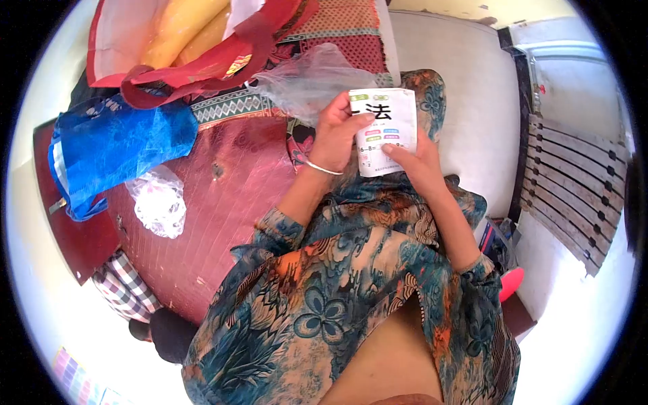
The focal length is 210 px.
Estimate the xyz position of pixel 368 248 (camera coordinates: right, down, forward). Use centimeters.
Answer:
(4.9, 4.8, 22.5)

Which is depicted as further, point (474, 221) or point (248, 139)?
point (474, 221)

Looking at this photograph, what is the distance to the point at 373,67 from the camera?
35.2cm

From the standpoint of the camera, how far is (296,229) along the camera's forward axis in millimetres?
315

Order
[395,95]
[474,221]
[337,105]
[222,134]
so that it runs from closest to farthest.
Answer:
1. [395,95]
2. [337,105]
3. [222,134]
4. [474,221]

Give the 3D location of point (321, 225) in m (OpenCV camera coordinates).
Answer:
(-0.004, 0.030, 0.318)

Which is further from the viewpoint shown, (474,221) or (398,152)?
(474,221)

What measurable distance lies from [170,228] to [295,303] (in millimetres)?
499

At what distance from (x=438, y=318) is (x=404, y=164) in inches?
8.23

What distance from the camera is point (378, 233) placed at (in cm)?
23.5

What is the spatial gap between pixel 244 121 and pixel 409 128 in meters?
0.353

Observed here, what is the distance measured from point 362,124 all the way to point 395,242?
0.519 feet

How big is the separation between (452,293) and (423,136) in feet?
0.706

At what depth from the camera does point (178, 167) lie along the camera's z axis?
47.8cm

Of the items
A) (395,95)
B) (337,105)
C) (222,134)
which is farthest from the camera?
(222,134)

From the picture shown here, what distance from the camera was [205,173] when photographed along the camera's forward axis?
1.578 feet

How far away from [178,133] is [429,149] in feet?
1.682

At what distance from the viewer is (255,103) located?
0.400 m

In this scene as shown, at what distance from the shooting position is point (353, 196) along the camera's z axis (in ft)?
1.104

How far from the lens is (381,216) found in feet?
0.936

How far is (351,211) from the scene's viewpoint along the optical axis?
1.019ft

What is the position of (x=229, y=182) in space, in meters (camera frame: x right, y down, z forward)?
(-0.240, -0.060, 0.487)

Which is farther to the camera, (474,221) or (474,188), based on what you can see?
(474,188)
